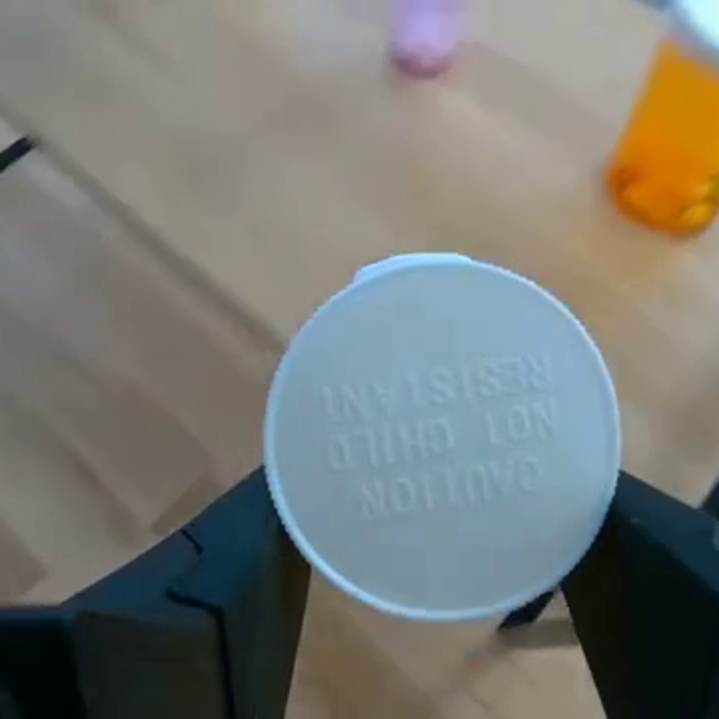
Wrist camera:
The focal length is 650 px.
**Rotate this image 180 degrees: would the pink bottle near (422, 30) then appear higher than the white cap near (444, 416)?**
no

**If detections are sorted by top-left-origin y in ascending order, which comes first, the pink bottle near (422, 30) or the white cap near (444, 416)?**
the pink bottle

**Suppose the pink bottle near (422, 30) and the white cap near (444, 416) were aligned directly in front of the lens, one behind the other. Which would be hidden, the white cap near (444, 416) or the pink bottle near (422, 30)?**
the pink bottle

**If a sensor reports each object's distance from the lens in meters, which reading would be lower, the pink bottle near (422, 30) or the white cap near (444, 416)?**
the white cap

